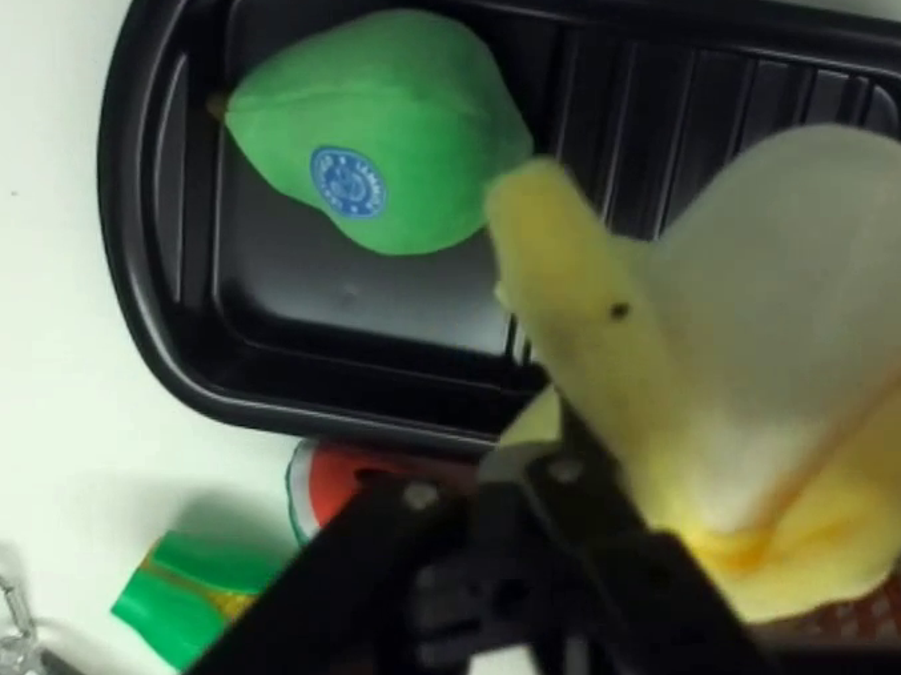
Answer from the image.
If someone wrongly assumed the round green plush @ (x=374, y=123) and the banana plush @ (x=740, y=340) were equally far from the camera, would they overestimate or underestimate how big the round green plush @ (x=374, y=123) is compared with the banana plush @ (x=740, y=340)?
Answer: Underestimate
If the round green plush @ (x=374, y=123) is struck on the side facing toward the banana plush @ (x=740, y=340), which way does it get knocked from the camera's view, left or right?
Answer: Left
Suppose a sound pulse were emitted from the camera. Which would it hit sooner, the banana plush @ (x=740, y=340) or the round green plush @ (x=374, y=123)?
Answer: The banana plush
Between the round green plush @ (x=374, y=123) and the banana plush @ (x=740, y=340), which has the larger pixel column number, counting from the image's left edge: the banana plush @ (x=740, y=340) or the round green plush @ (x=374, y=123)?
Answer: The banana plush
